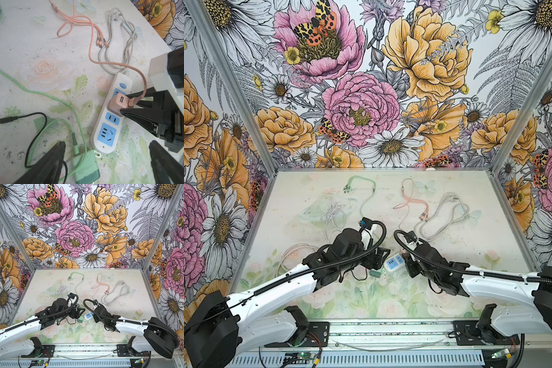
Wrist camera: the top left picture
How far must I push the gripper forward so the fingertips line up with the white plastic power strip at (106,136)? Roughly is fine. 9 cm
